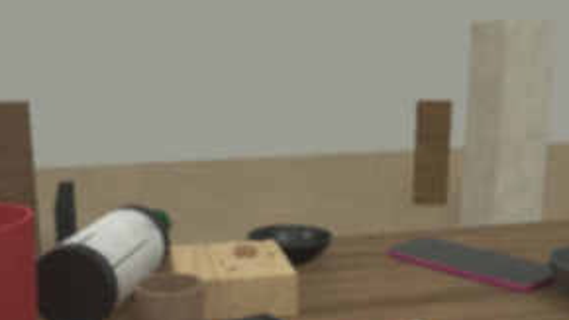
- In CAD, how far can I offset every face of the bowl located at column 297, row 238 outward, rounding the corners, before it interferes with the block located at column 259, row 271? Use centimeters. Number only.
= 0.8
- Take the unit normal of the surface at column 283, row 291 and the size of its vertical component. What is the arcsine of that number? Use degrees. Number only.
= 0
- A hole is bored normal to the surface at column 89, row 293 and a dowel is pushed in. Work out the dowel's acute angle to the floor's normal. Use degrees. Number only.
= 90
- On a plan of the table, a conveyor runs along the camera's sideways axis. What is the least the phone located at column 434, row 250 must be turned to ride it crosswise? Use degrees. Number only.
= 44
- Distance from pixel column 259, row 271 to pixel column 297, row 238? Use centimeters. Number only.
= 18.1
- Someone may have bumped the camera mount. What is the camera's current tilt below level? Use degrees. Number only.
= 10
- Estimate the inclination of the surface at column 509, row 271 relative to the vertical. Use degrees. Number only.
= 89
